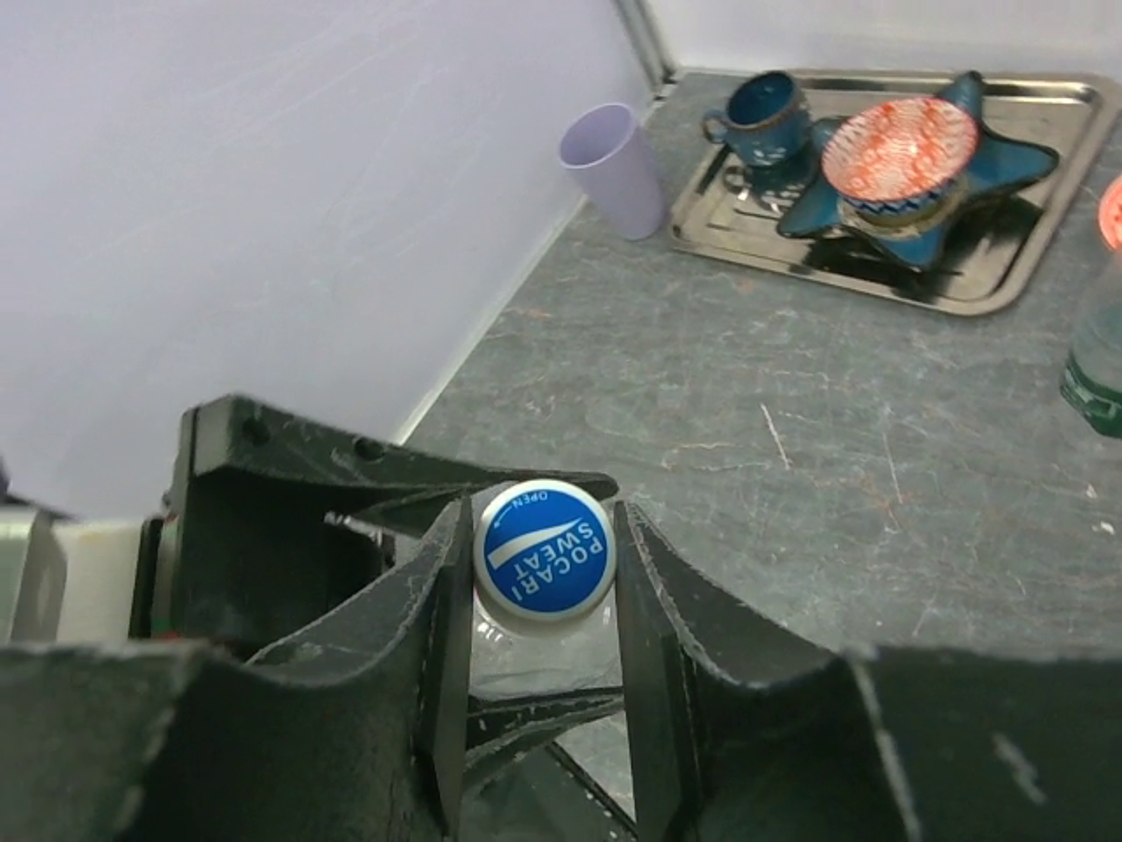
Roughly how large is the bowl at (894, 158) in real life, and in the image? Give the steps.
Physical size ≈ 12.4 cm
Edges: (857, 210), (938, 98)
Size in pixels = √((938 - 857)² + (210 - 98)²) = 138 px
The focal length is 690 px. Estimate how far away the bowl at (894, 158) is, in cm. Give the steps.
Distance from the camera = focal length × physical size / size in pixels = 690 × 12.4 / 138 = 62.0 cm
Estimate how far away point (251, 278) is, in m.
0.675
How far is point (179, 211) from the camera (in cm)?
61.0
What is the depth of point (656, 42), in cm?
88.6
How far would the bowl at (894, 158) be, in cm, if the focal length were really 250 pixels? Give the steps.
Distance from the camera = focal length × physical size / size in pixels = 250 × 12.4 / 138 = 22.5 cm
